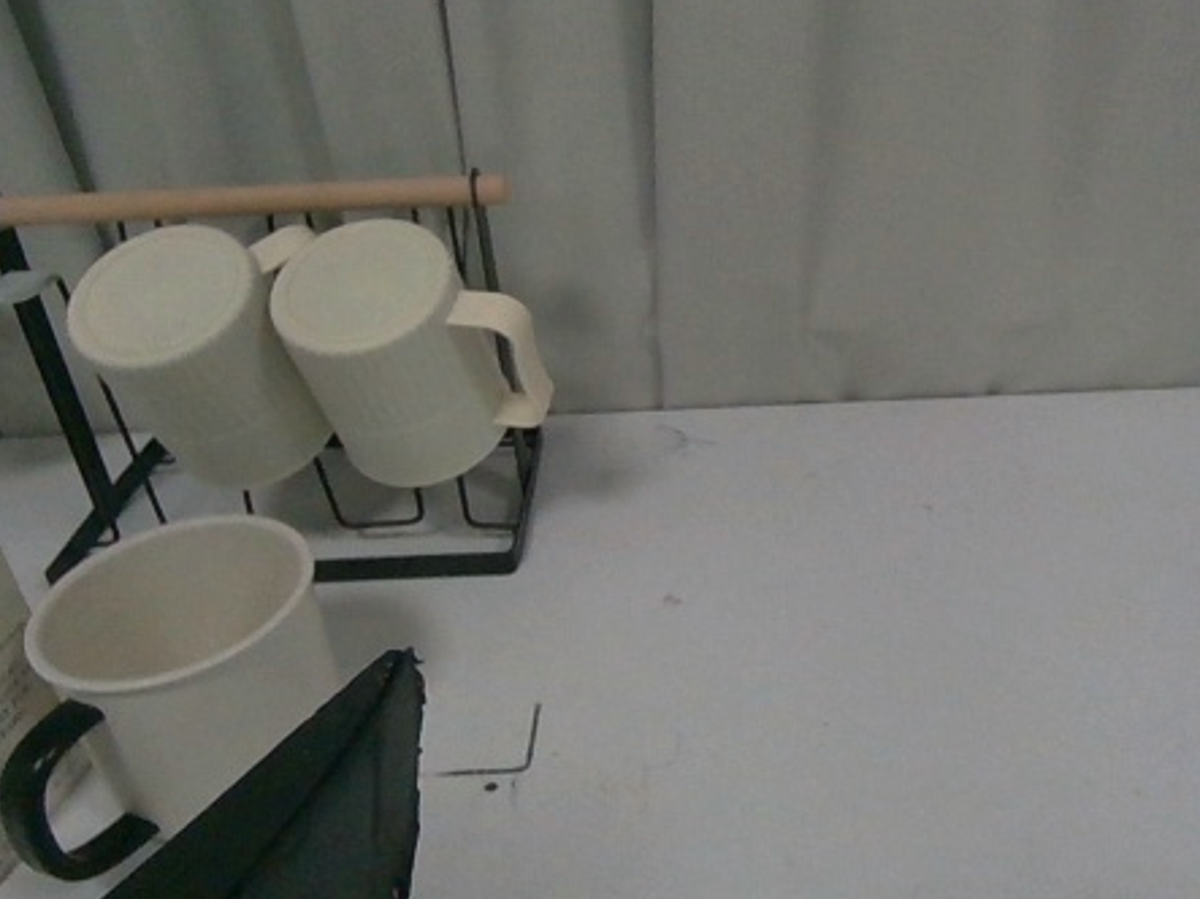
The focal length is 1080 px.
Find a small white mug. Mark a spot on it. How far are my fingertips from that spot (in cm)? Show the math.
Where the fingertips would meet: pixel (814, 656), depth ≈ 10.0 cm
Small white mug: pixel (166, 318), depth ≈ 42.5 cm
Ahead = object depth - fingertip depth = 42.5 - 10.0 = 32.5 cm
Right of the fingertips ≈ -23.1 cm
Down from the fingertips ≈ -6.0 cm
Total distance = sqrt(ahead^2 + right^2 + down^2) = sqrt(32.5^2 + (-23.1)^2 + (-6.0)^2) = 40.3 cm
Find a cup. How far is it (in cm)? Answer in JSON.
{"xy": [201, 686], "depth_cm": 35.2}
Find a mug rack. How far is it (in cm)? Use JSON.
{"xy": [461, 199], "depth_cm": 48.9}
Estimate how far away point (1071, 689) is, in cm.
45.6
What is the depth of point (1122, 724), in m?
0.439
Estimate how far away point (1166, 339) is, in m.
0.651
